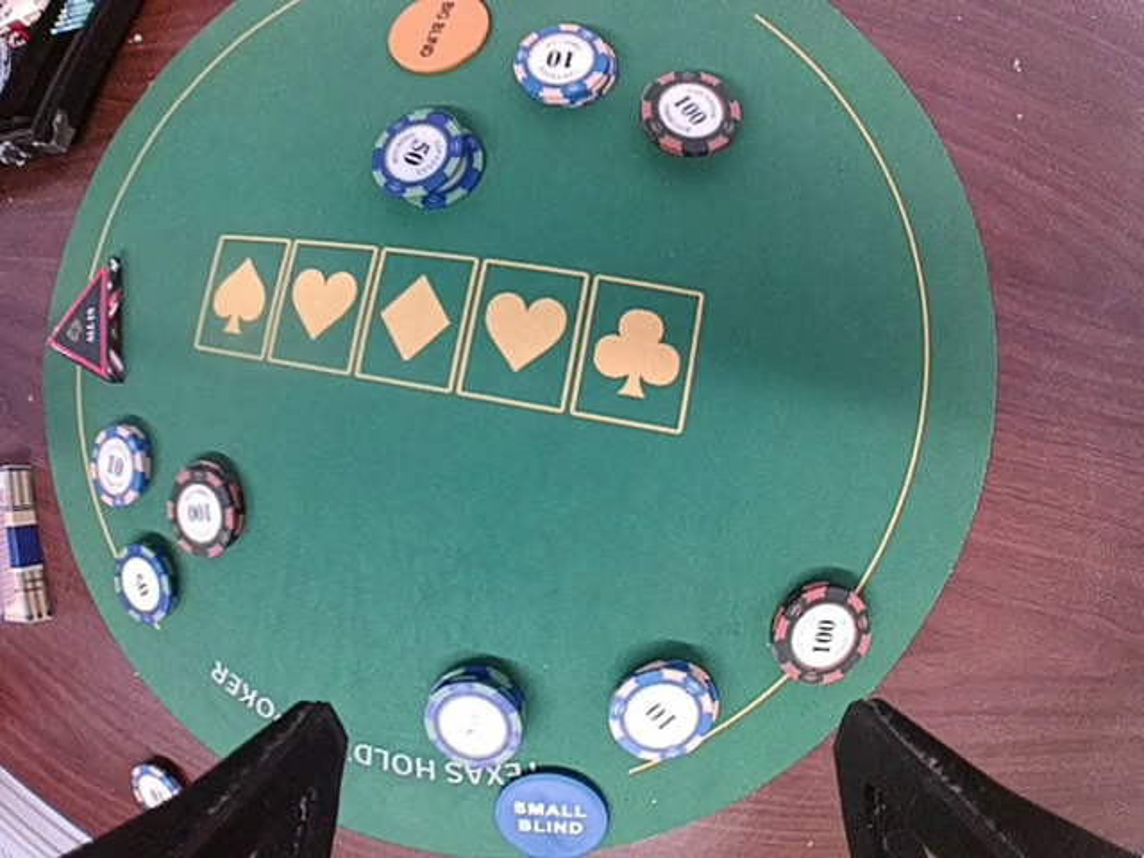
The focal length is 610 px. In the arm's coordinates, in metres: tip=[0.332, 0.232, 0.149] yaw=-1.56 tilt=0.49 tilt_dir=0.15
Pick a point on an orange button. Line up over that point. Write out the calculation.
Orange button: pixel (438, 29)
Where the gripper would land: (617, 591)
Error right in the image ≈ -0.075 m
Error up in the image ≈ 0.253 m
Image right, in the arm's axes = (cos(yaw), sin(yaw)) = (cos(-1.56), sin(-1.56)) = (0.011, -1.000)
Image up, in the arm's axes = (-sin(yaw), cos(yaw)) = (1.000, 0.011)
Move = error right * image right + error up * image up = -0.075 * (0.011, -1.000) + 0.253 * (1.000, 0.011) = (0.252, 0.078) m
New position = tip + move = (0.332, 0.232) + (0.252, 0.078) = (0.584, 0.310) m
Distance to move = sqrt(0.252^2 + 0.078^2) = 0.264 m
Lined up already (within 0.02 m)? 0.264 >= 0.02, so no
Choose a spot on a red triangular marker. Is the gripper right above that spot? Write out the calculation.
Red triangular marker: pixel (90, 322)
Where the gripper would land: (617, 591)
Error right in the image ≈ -0.266 m
Error up in the image ≈ 0.124 m
Image right, in the arm's axes = (cos(yaw), sin(yaw)) = (cos(-1.56), sin(-1.56)) = (0.011, -1.000)
Image up, in the arm's axes = (-sin(yaw), cos(yaw)) = (1.000, 0.011)
Move = error right * image right + error up * image up = -0.266 * (0.011, -1.000) + 0.124 * (1.000, 0.011) = (0.121, 0.267) m
New position = tip + move = (0.332, 0.232) + (0.121, 0.267) = (0.453, 0.499) m
Distance to move = sqrt(0.121^2 + 0.267^2) = 0.293 m
Lined up (within 0.02 m)? 0.293 >= 0.02, so no
